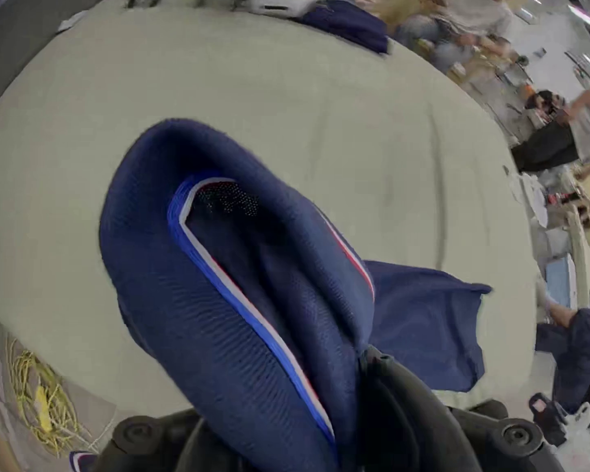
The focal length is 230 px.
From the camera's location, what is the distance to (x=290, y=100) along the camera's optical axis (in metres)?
0.382

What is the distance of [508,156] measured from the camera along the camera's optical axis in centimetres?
73.3

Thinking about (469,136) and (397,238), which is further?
(469,136)

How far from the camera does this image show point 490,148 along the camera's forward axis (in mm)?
646

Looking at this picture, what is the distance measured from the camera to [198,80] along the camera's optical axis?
0.345 m

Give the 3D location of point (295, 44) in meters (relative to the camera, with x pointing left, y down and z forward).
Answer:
(0.018, -0.474, 0.450)

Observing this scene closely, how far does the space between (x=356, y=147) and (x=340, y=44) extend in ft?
1.350

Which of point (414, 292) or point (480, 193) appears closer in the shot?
point (414, 292)

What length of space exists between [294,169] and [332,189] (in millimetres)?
65

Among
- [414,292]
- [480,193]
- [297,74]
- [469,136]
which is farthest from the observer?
[469,136]

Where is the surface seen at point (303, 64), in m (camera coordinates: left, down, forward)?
(-0.006, -0.386, 0.429)

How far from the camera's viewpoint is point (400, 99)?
0.496m

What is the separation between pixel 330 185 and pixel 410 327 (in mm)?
250

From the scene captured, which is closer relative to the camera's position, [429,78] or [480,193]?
[480,193]

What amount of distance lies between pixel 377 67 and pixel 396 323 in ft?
2.176

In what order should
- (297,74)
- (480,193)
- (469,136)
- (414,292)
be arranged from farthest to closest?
(469,136) > (480,193) > (297,74) > (414,292)

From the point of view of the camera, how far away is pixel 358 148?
389 mm

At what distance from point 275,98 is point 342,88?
0.555 feet

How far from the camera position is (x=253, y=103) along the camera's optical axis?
357mm

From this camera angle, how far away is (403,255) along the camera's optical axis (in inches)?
13.88

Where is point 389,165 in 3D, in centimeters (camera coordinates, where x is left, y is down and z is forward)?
(-17.5, -13.6, 40.1)

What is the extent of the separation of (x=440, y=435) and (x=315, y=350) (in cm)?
4.7

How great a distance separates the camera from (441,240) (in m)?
0.391
